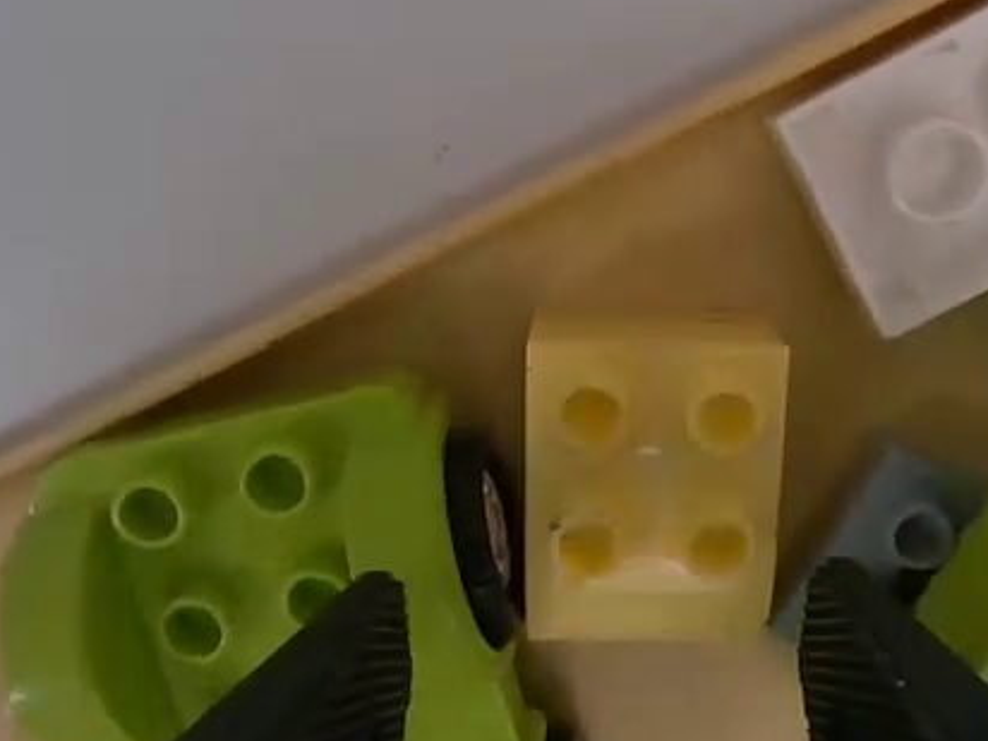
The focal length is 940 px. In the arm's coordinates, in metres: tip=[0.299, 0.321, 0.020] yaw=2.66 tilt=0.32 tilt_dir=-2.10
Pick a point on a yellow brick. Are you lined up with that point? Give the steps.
Yellow brick: pixel (655, 502)
Spot straight below the gripper: (607, 517)
Gap right in the image ≈ 0.007 m
Gap up in the image ≈ 0.002 m
Image right, in the arm's axes = (cos(yaw), sin(yaw)) = (cos(2.66), sin(2.66)) = (-0.886, 0.463)
Image up, in the arm's axes = (-sin(yaw), cos(yaw)) = (-0.463, -0.886)
Move = gap right × image right + gap up × image up = 0.007 × (-0.886, 0.463) + 0.002 × (-0.463, -0.886) = (-0.007, 0.001) m
New position = tip + move = (0.299, 0.321) + (-0.007, 0.001) = (0.292, 0.322) m
Length of the move = √((-0.007)² + 0.001²) = 0.007 m
Lined up (within 0.02 m)? 0.007 < 0.02, so yes
